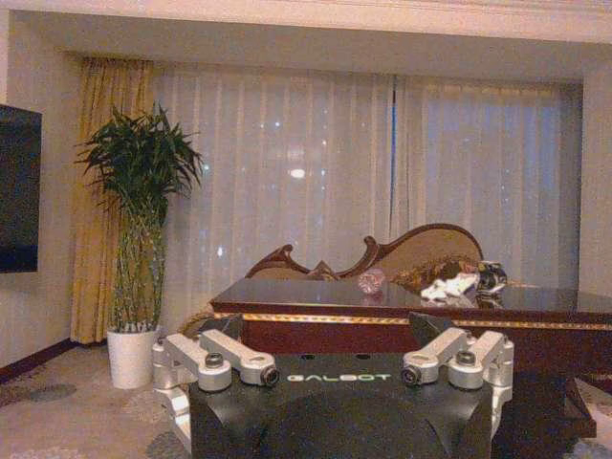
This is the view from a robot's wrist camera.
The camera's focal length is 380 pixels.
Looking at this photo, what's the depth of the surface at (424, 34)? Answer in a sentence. Seen from the camera, the surface at (424, 34) lies at a depth of 240 cm.
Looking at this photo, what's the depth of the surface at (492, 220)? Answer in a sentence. Seen from the camera, the surface at (492, 220) lies at a depth of 331 cm.
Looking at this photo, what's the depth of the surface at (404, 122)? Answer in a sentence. Seen from the camera, the surface at (404, 122) lies at a depth of 331 cm.
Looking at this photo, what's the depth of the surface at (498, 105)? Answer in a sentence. Seen from the camera, the surface at (498, 105) lies at a depth of 336 cm.
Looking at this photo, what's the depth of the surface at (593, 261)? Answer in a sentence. Seen from the camera, the surface at (593, 261) lies at a depth of 269 cm.
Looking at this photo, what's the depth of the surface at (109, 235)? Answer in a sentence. Seen from the camera, the surface at (109, 235) lies at a depth of 304 cm.
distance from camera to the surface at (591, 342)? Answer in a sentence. Looking through the camera, the surface at (591, 342) is about 93 cm away.
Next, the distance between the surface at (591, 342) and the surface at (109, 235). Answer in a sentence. A string stretched from the surface at (591, 342) to the surface at (109, 235) would measure 314 cm.
